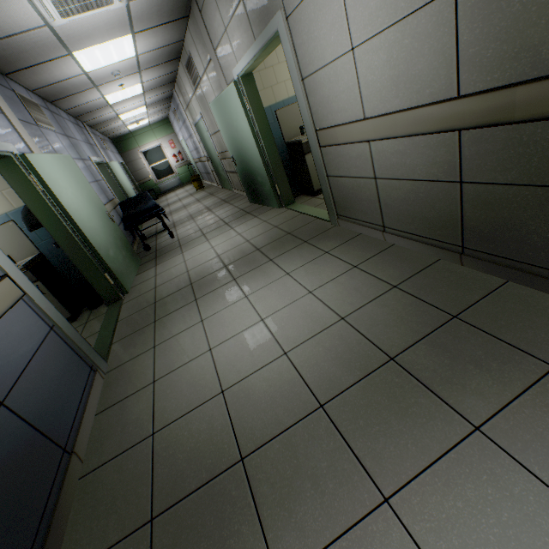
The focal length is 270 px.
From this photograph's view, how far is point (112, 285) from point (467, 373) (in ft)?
13.5

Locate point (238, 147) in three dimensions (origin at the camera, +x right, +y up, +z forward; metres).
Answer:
(-0.68, 2.38, 5.14)

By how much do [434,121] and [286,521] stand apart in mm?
2268

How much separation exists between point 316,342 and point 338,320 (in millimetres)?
256

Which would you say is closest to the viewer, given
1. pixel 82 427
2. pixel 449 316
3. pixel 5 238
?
pixel 449 316

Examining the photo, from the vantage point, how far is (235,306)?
108 inches

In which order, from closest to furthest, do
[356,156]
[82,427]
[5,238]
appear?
1. [82,427]
2. [356,156]
3. [5,238]

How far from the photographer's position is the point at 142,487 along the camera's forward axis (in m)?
1.50

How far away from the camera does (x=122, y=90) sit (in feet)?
22.8

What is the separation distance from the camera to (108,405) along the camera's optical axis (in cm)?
217

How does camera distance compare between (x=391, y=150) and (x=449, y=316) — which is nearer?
(x=449, y=316)

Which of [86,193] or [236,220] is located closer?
[86,193]

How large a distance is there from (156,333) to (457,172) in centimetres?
293

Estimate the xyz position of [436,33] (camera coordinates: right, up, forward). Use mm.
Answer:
(886, 1319, 1505)

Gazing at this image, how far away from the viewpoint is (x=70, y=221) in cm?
350

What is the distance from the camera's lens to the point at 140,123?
12336 mm

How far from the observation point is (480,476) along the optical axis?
41.7 inches

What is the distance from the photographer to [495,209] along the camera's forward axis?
1678 mm

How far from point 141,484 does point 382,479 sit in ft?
4.19

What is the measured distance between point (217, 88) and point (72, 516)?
239 inches

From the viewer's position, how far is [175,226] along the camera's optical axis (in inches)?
280

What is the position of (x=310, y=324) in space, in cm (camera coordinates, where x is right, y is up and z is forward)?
(28, -39, 213)

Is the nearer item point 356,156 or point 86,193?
point 356,156
